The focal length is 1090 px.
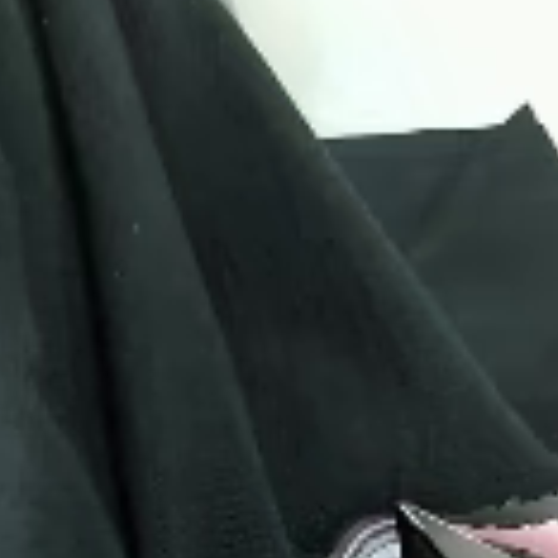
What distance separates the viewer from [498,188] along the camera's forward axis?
1.749 feet

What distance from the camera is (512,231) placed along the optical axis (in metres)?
0.507

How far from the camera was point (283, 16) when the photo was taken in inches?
28.93

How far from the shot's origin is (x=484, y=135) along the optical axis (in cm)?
56.9

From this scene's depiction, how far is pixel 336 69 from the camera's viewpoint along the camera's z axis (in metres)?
0.664

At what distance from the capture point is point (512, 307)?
1.543 ft

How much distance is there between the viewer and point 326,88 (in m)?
0.652

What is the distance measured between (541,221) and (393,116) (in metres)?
0.131

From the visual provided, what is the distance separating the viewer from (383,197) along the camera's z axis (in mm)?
557

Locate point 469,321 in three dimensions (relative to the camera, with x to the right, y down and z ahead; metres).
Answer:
(0.079, 0.019, 0.471)

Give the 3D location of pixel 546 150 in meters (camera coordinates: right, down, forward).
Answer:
(0.124, -0.059, 0.544)

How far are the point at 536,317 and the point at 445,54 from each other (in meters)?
0.229

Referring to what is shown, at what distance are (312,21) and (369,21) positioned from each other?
0.040 m

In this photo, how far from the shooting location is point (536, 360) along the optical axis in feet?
1.458

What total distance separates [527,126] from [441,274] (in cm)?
10.6

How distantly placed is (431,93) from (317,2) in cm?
15.2

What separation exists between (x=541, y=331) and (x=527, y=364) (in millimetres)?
18

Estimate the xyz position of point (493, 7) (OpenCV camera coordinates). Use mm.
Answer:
(121, -154, 668)
